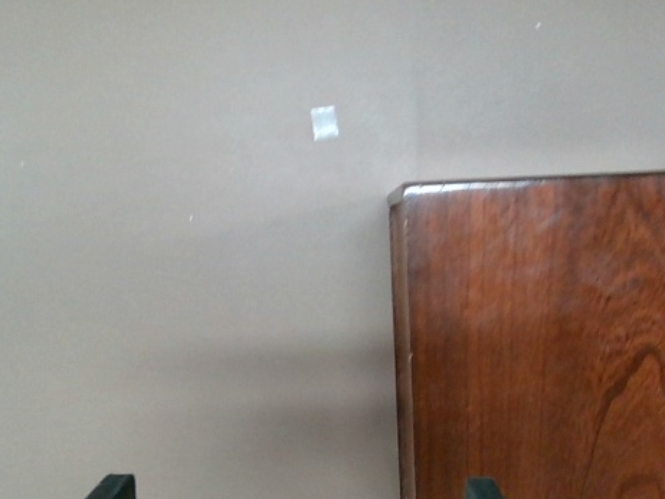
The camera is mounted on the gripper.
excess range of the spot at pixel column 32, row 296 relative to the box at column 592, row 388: 8.8 inches.
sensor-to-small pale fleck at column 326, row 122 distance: 22.0 inches.
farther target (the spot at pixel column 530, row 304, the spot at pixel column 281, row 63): The spot at pixel column 281, row 63.
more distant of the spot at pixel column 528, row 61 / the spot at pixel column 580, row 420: The spot at pixel column 528, row 61.
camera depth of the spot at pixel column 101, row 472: 23.2 inches.
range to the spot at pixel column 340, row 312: 22.4 inches.
